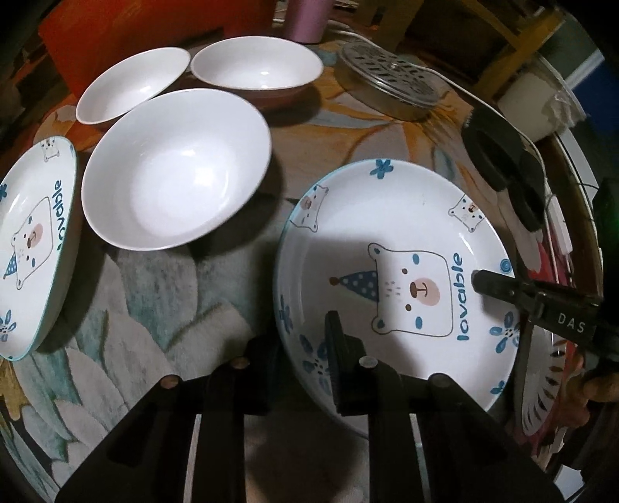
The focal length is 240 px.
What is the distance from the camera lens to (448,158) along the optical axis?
23.1cm

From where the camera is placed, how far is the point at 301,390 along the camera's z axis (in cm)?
13.2

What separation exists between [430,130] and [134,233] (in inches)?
12.45

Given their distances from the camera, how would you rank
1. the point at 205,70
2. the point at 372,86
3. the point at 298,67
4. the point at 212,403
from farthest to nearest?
the point at 372,86 > the point at 298,67 > the point at 205,70 > the point at 212,403

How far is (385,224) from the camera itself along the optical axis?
0.513ft

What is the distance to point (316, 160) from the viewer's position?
0.589 ft

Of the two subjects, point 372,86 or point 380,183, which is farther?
point 372,86

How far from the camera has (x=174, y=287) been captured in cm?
13.1

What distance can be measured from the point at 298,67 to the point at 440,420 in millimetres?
249

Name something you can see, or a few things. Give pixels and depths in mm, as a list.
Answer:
- bear plate (402, 286): 150 mm

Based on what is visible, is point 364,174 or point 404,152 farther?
point 404,152

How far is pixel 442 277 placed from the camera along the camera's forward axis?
157 mm

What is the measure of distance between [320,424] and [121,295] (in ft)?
0.511

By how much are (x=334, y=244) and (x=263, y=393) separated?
0.098 m

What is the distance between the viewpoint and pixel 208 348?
0.416 ft

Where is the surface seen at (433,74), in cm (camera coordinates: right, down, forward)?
(24.9, -36.4, 31.5)

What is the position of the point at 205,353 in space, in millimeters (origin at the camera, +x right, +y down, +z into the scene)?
(-62, 57, 125)

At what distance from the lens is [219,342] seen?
0.130m
